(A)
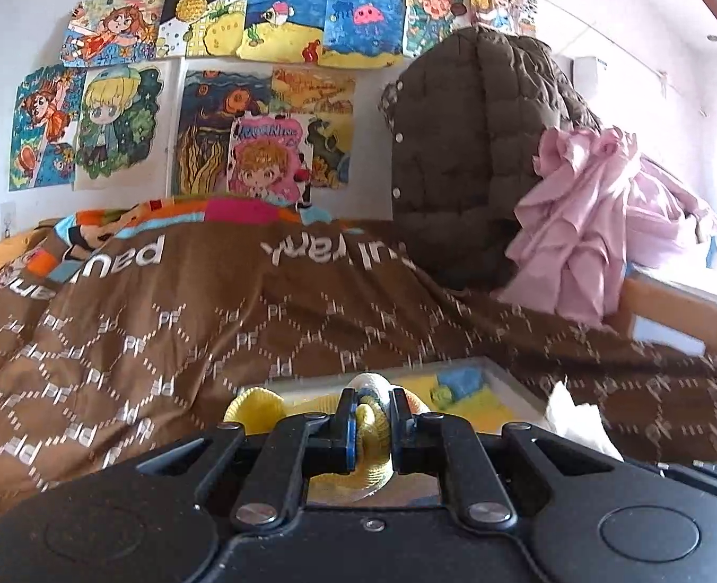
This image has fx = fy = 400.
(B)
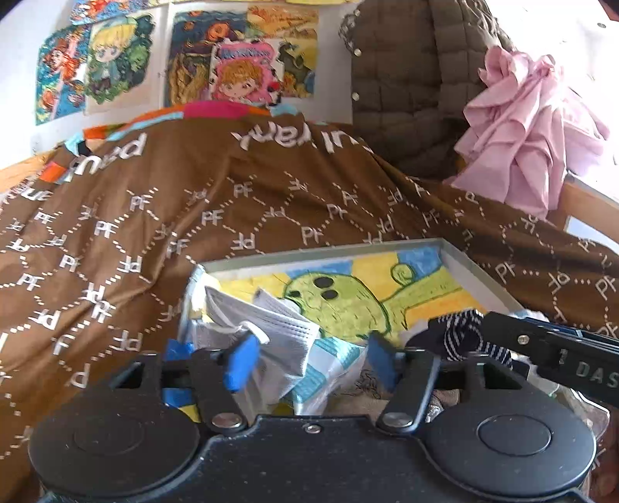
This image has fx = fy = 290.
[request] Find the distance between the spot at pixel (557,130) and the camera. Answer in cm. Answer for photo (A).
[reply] ~62.7 cm
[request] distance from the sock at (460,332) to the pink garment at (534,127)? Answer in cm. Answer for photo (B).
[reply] ~43.8 cm
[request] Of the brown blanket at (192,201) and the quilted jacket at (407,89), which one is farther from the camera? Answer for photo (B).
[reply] The quilted jacket
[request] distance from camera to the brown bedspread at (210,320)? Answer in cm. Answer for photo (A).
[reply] ~57.5 cm
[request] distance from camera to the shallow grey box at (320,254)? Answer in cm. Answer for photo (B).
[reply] ~38.7 cm
